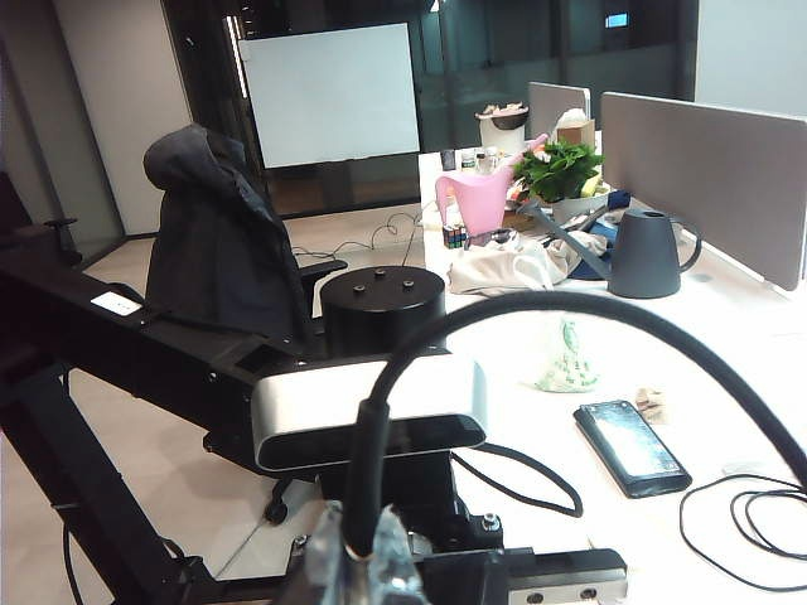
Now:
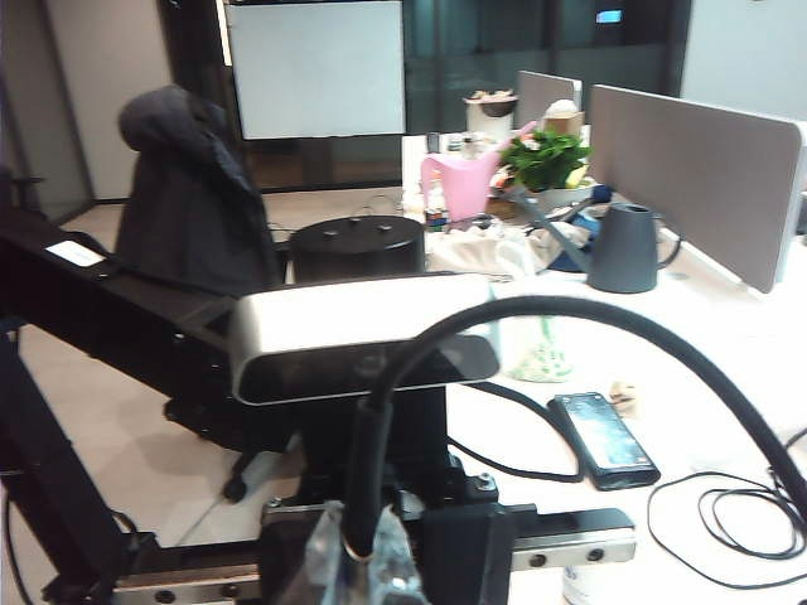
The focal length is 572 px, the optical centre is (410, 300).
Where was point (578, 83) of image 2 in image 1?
[587, 92]
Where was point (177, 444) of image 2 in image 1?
[217, 470]
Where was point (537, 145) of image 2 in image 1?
[550, 157]
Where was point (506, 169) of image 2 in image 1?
[521, 182]
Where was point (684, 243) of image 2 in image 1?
[704, 244]
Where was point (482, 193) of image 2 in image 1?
[498, 207]
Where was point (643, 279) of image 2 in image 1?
[665, 283]
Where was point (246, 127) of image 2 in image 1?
[266, 157]
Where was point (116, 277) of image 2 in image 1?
[154, 324]
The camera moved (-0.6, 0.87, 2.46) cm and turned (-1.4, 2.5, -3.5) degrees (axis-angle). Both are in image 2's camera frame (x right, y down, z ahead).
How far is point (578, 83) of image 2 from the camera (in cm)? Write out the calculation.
Same point in image 1: (587, 92)
Lens distortion: small
Without the rotation = (587, 92) rotated by (1.4, -2.5, 3.5) degrees = (574, 89)
Disparity in y = 89 - 83 = 6 px, too small to triangulate
Depth ≈ 231.7 cm
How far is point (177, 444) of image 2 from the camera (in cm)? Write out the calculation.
Same point in image 1: (217, 470)
Lens distortion: small
Without the rotation = (217, 470) rotated by (1.4, -2.5, 3.5) degrees = (180, 445)
Disparity in x = 180 - 177 = 3 px, too small to triangulate
Depth ≈ 202.7 cm
